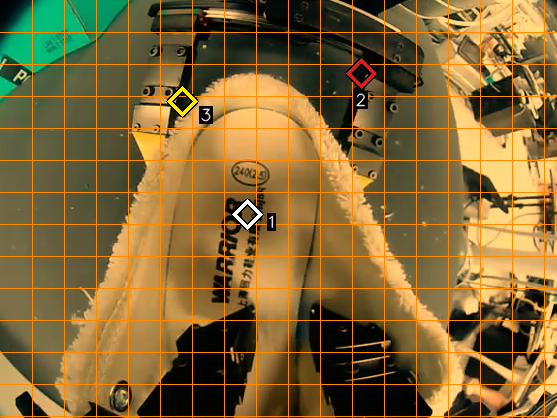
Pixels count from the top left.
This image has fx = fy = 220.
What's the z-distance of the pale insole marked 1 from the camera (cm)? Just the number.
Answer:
10.4
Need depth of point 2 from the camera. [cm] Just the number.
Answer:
8.9
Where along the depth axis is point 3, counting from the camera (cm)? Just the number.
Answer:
9.0
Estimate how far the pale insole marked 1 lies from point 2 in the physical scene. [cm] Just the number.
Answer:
9.0
